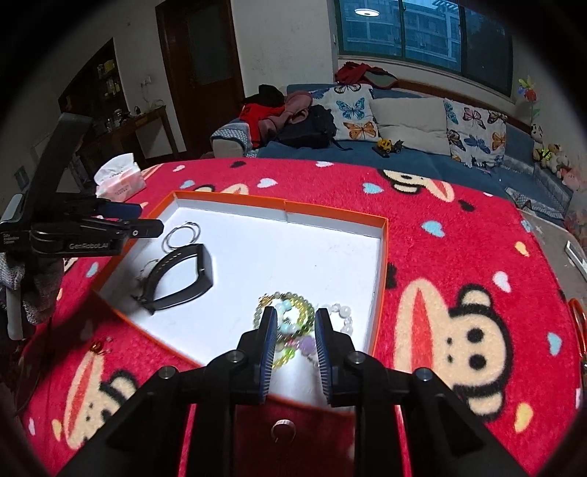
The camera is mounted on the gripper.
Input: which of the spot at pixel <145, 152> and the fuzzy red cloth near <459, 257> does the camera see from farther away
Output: The spot at pixel <145, 152>
